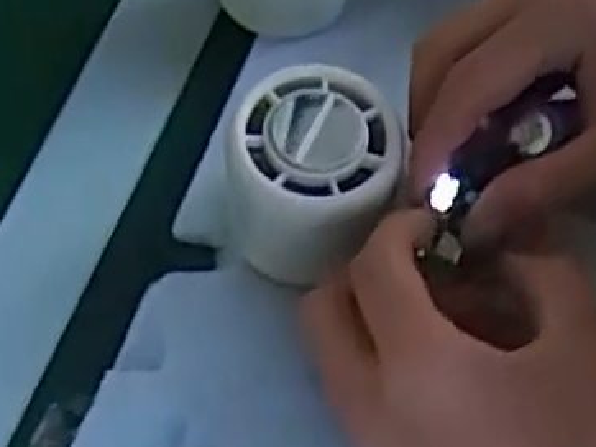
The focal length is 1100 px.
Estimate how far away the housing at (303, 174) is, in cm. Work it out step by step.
Opposite edges: (311, 63), (310, 286)
True span ≈ 7.3 cm
Span in the image = √((311 - 310)² + (286 - 63)²) = 223 px
Depth = focal length · true span / span in the image = 1100 · 7.3 / 223 = 36.0 cm
